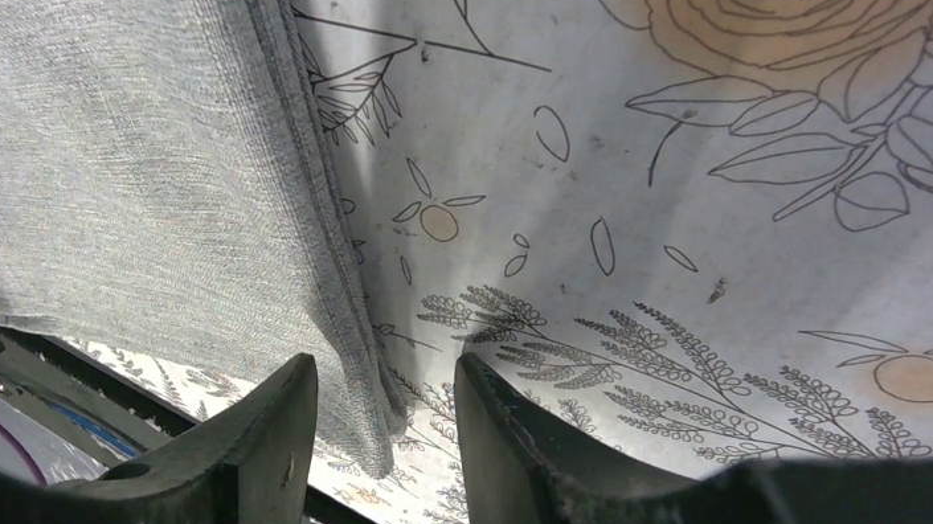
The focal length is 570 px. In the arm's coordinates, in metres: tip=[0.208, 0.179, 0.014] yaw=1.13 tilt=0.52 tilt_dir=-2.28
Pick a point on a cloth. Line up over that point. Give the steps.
Cloth: pixel (76, 109)
Where the gripper would land: (404, 336)
Gap right in the picture ~ -0.096 m
Gap up in the picture ~ 0.047 m
Picture right, in the arm's axes = (cos(yaw), sin(yaw)) = (cos(1.13), sin(1.13)) = (0.427, 0.904)
Picture up, in the arm's axes = (-sin(yaw), cos(yaw)) = (-0.904, 0.427)
Move = gap right * picture right + gap up * picture up = -0.096 * (0.427, 0.904) + 0.047 * (-0.904, 0.427) = (-0.083, -0.067) m
Goal = tip + move = (0.208, 0.179) + (-0.083, -0.067) = (0.125, 0.112) m
Length of the move = sqrt((-0.083)**2 + (-0.067)**2) = 0.107 m
Already lined up (within 0.02 m)? 0.107 >= 0.02, so no
